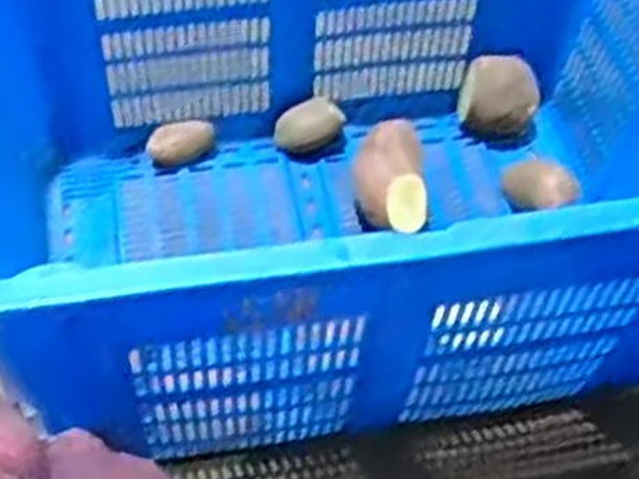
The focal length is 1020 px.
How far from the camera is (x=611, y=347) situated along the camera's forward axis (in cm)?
90.3

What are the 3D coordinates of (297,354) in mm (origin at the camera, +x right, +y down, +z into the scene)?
(-20, 105, 932)

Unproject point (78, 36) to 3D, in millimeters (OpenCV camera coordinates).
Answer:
(-245, -206, 1029)

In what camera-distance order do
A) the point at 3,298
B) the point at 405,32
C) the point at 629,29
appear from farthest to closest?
the point at 405,32 → the point at 629,29 → the point at 3,298

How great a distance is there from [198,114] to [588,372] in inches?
19.27

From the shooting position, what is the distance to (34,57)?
1009 millimetres

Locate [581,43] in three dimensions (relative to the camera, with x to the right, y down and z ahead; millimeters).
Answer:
(276, -207, 1093)

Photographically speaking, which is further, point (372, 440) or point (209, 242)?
point (209, 242)

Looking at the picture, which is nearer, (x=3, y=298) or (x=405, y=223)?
(x=3, y=298)

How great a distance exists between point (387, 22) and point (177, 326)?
1.399 feet

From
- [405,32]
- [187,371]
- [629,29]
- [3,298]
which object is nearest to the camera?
[3,298]

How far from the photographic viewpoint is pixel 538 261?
89.2 centimetres

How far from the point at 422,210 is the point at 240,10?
28.2 cm

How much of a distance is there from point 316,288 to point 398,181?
0.181 meters

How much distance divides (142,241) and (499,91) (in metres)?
0.417

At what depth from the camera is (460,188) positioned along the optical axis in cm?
114.8

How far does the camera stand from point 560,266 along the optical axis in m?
0.885

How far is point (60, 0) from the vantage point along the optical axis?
996mm

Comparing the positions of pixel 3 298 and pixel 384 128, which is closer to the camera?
pixel 3 298

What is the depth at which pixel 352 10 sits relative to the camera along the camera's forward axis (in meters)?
1.097

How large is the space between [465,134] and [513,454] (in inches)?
15.86

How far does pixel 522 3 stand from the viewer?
1.098m

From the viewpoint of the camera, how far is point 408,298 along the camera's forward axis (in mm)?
916
